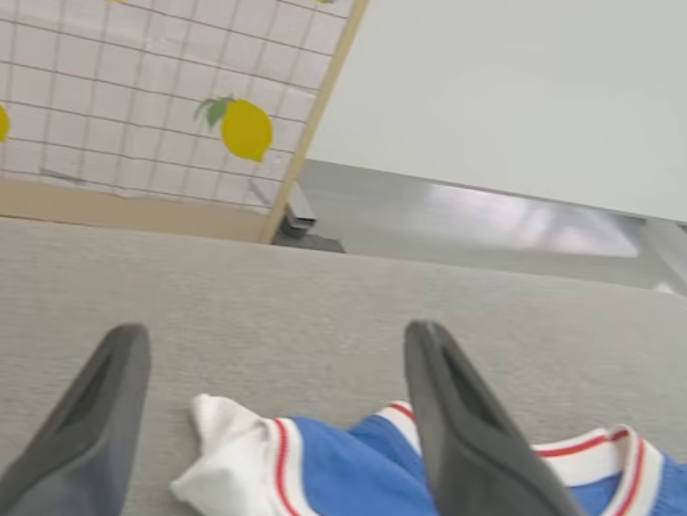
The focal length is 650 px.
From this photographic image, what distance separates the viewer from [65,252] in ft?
1.151

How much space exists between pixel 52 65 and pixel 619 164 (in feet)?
3.979

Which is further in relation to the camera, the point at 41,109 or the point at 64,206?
the point at 64,206

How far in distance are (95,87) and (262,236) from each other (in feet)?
1.174

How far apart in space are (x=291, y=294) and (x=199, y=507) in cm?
17.8

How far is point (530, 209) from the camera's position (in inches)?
63.74

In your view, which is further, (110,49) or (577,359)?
(110,49)

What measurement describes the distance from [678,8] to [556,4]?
270 mm

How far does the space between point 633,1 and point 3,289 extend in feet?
4.057

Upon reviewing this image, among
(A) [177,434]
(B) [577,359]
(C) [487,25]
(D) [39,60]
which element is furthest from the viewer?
(C) [487,25]

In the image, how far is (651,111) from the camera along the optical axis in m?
1.432

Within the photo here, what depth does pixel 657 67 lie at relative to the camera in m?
1.357

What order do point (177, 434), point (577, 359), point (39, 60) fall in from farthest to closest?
point (39, 60) > point (577, 359) > point (177, 434)

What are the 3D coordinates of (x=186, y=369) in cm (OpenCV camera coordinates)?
(-7.6, 5.4, 30.7)

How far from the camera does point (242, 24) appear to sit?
0.811m

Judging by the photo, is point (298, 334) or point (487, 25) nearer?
point (298, 334)

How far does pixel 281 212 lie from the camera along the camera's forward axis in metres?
1.028

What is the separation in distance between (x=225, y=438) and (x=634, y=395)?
318 millimetres

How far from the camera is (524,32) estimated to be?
1192 millimetres

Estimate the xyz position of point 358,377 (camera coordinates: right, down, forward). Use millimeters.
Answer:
(8, 65, 354)

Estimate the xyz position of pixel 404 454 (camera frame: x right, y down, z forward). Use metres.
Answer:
(0.028, 0.090, 0.298)

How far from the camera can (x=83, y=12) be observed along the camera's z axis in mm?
731

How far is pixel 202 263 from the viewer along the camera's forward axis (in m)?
0.393
